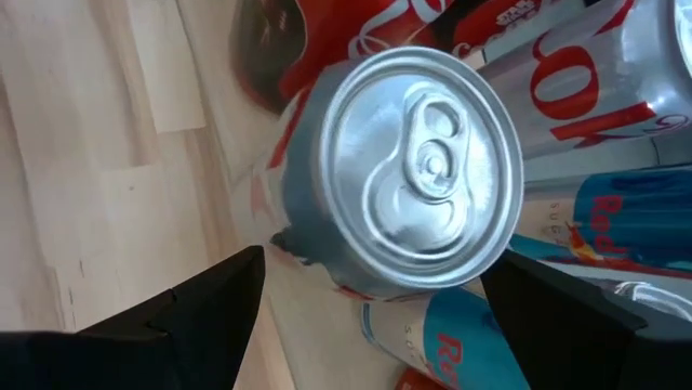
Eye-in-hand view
<question>How far apart are the fingertips and the silver can near (x=381, y=194) (cm)? Reply in plain English.</question>
<answer>About 4 cm from the silver can near (x=381, y=194).</answer>
